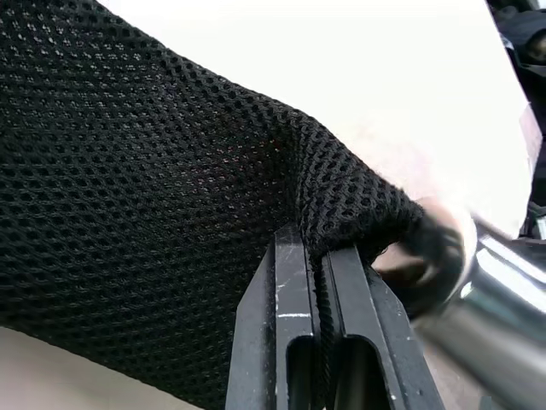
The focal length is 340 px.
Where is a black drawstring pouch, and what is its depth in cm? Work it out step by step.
Location: (153, 214)
Endpoints: (79, 354), (226, 79)
Apparent span = √((226 - 79)² + (354 - 79)²) = 312 px
True span ≈ 8.5 cm
Distance from the camera = focal length · true span / apparent span = 340 · 8.5 / 312 = 9.3 cm
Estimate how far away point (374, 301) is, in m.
0.063
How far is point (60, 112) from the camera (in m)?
0.090
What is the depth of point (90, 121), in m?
0.093
